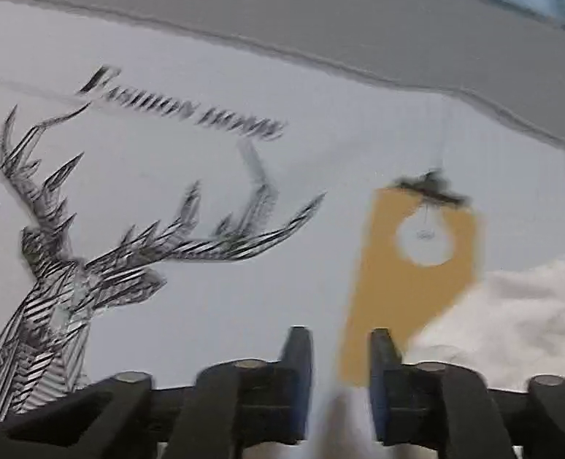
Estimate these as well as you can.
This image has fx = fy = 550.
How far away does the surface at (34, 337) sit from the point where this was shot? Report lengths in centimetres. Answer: Roughly 22.5 centimetres.
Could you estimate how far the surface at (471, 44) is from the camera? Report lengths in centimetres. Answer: Roughly 38.2 centimetres.
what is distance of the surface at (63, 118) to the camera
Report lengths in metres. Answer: 0.295 metres or so.
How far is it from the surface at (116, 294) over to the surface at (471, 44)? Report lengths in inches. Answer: It comes to 12.3 inches.
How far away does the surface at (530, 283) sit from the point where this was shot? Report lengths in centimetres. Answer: Approximately 23.0 centimetres.
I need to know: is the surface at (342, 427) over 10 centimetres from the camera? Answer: yes
